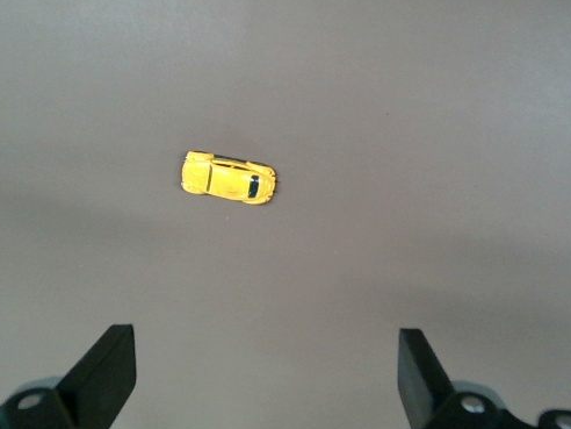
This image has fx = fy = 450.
- How far must the arm move sideways so the gripper is aligned with the yellow beetle car?
- left 0.09m
- Guess how far the yellow beetle car is from the lens.
- 0.49m
- From the wrist camera's point of view, how high or low is the yellow beetle car relative to the gripper's aim?
- up 0.02m
